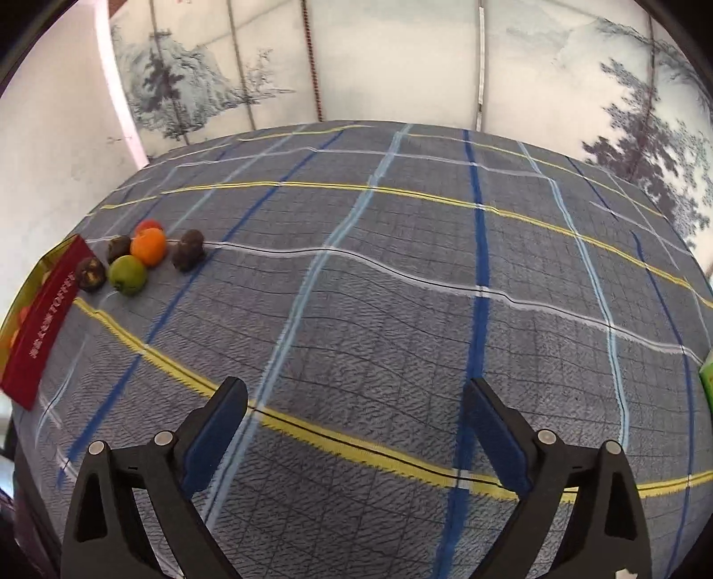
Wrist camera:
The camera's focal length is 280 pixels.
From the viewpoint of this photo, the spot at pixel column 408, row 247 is 0.188m away.
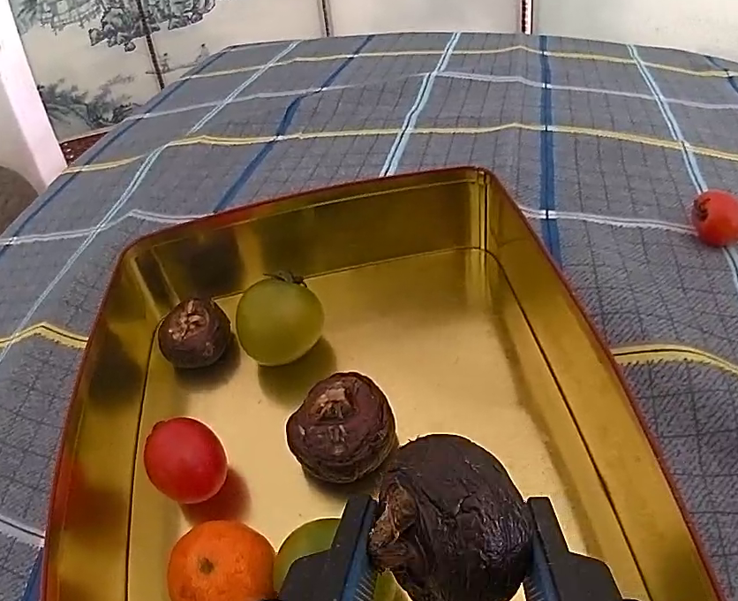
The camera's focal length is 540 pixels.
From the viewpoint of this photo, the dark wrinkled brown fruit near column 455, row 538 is 0.091m away.
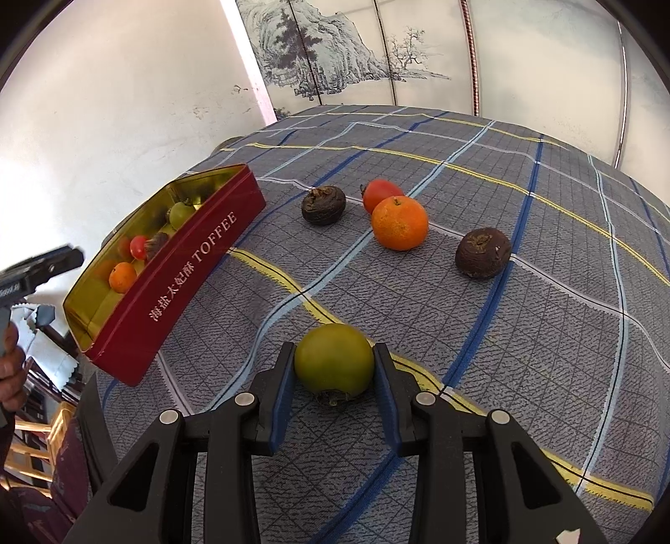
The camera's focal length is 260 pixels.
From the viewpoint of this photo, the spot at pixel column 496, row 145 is 0.274m away.
